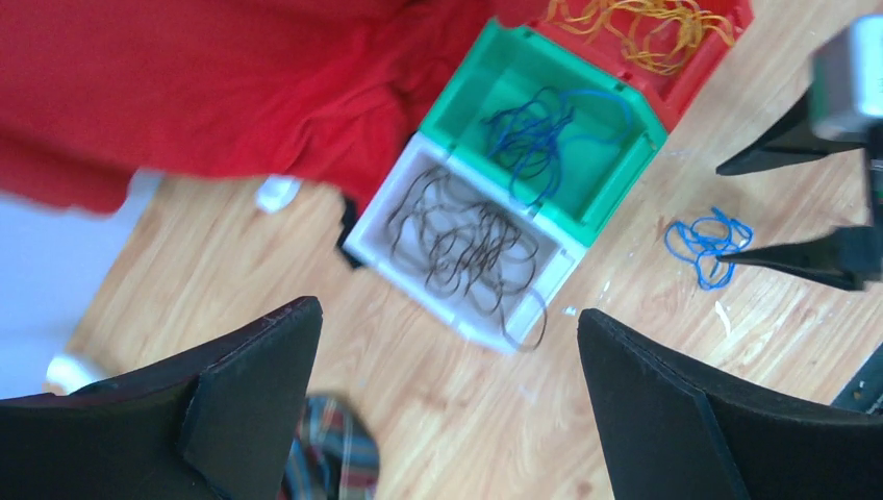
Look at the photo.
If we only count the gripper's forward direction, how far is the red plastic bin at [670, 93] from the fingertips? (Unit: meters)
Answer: That'd be 0.27 m.
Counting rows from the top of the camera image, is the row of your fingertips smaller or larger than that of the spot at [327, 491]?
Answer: The row number is smaller for the fingertips.
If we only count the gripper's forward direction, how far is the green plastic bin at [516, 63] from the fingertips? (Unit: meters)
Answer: That'd be 0.34 m.
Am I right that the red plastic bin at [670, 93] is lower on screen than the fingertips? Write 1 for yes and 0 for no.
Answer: 0.
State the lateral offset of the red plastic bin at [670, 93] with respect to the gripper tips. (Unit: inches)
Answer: That's 7 in right.
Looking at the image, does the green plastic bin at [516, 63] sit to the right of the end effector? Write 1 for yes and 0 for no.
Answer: 1
